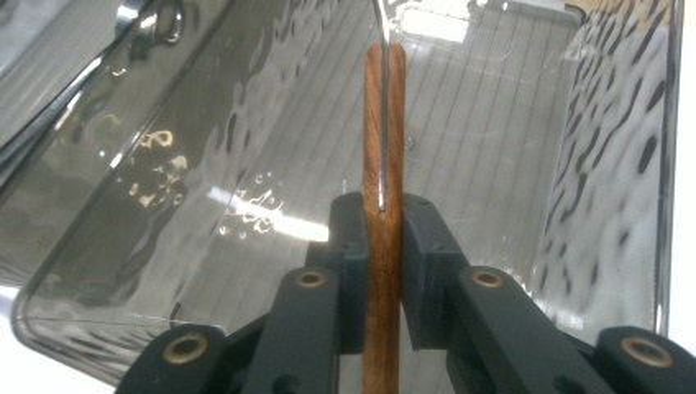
Question: What distance is the spot at (206, 196) from the camera at, in inches?
Answer: about 6.1 inches

Question: distance the spot at (445, 30) and the spot at (261, 123)
Measure in inches.
Answer: about 5.1 inches

Question: Which is nearer to the camera, would you say: the spot at (417, 79) or the spot at (412, 289)?
Answer: the spot at (412, 289)

Question: Range to the spot at (28, 176), in inches?
Answer: about 4.3 inches

Question: Could you estimate how far the spot at (261, 123) is from the camera, in inches?
Answer: about 7.2 inches

Question: what is distance of the spot at (391, 176) to the camera
Measure in inches.
Answer: about 3.7 inches

